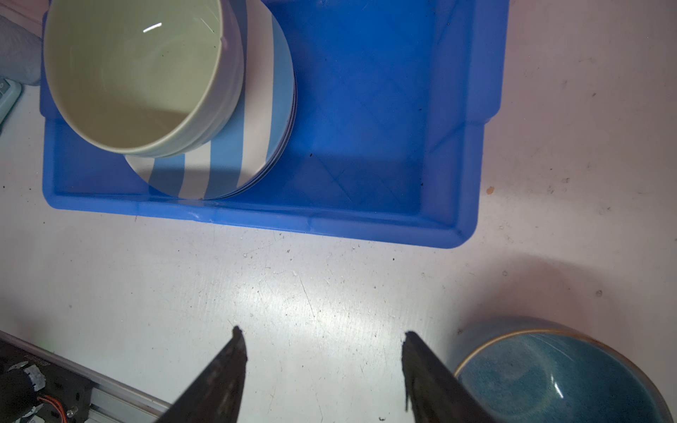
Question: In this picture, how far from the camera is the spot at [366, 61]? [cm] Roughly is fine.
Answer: 25 centimeters

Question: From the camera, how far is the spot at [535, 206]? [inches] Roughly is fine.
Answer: 9 inches

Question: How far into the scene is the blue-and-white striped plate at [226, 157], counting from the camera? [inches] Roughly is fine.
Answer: 9 inches

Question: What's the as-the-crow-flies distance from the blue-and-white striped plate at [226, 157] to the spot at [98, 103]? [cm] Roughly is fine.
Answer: 11 centimeters

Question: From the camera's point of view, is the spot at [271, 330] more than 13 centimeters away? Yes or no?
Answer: Yes

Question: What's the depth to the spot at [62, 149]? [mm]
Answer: 219 millimeters

